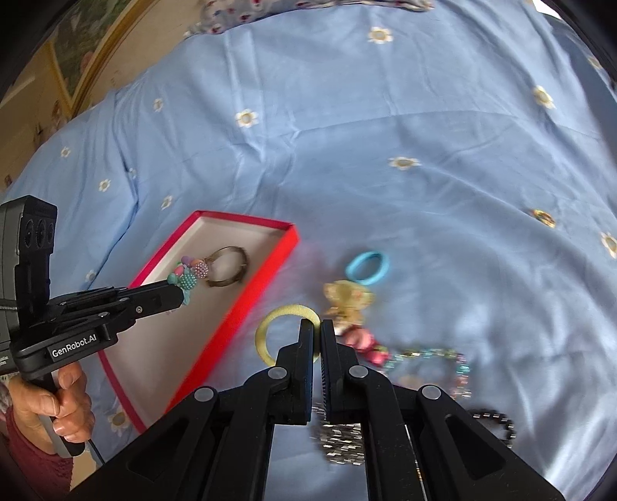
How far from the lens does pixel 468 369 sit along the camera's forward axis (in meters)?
0.13

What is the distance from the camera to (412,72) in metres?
0.29

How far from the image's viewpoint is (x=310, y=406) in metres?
0.07

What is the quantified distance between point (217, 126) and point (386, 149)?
36.6 centimetres

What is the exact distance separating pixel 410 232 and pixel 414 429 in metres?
0.19

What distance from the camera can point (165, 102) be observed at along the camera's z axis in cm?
43.2

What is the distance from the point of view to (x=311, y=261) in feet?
0.84

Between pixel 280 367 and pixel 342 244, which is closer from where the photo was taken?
pixel 280 367

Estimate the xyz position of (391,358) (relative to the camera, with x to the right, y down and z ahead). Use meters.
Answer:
(0.058, 0.071, 0.160)

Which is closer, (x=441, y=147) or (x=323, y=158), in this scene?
(x=441, y=147)

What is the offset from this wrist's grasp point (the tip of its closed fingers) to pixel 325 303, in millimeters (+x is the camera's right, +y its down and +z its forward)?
(10, 0, 85)

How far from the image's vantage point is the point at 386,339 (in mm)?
172

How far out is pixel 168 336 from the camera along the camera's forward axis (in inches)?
9.49

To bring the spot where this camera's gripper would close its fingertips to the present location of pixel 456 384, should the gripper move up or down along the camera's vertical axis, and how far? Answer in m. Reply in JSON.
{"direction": "down", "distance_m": 0.048}

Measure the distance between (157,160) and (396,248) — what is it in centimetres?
69.7

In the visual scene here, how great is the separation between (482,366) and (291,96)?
0.51 m

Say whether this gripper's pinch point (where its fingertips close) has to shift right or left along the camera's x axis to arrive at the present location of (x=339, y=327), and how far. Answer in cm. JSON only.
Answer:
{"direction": "right", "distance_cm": 2.1}

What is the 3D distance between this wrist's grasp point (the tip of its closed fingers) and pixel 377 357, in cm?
6.0

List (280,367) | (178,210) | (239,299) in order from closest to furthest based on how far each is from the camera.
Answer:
(280,367) < (239,299) < (178,210)

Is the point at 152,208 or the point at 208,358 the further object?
the point at 152,208

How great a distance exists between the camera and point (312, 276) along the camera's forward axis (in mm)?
243

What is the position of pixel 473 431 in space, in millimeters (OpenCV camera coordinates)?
(46, 49, 44)

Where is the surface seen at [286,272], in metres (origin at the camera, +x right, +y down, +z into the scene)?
(-0.029, 0.009, 0.259)

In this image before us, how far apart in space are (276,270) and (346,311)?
0.346 feet

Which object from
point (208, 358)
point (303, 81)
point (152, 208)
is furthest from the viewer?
point (152, 208)

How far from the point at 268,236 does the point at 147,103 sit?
2.071 feet

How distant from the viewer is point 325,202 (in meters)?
0.29
